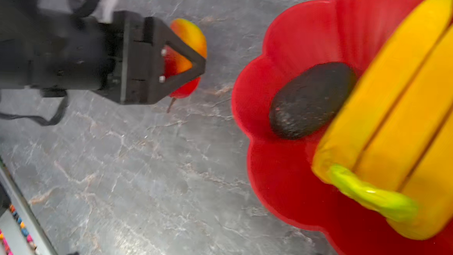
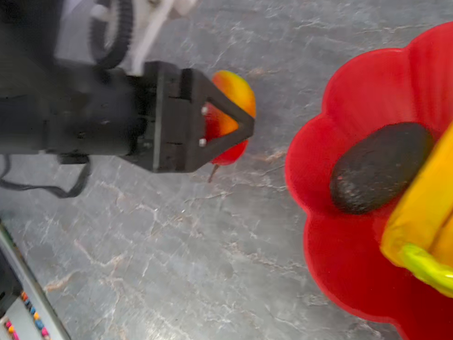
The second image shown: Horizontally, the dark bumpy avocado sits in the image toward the right.
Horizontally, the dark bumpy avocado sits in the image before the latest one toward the right.
